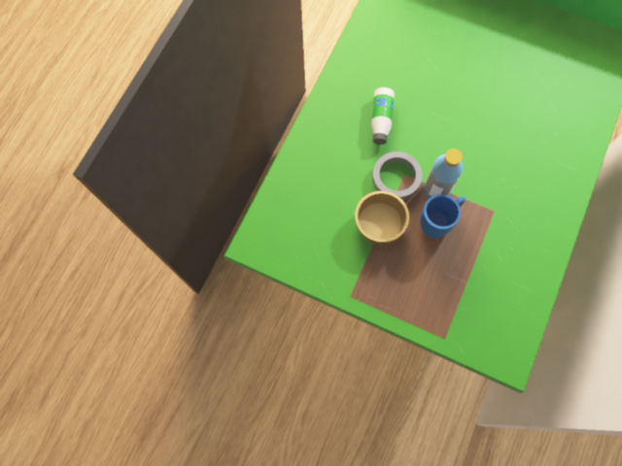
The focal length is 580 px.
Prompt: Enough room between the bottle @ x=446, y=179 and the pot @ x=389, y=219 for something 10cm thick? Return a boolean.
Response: false

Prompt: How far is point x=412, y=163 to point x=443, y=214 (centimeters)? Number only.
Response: 12

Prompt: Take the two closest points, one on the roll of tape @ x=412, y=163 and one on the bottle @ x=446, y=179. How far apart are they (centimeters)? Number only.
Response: 1

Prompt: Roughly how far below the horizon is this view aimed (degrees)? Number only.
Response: 72

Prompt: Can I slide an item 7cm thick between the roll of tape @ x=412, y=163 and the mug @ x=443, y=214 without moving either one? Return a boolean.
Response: false

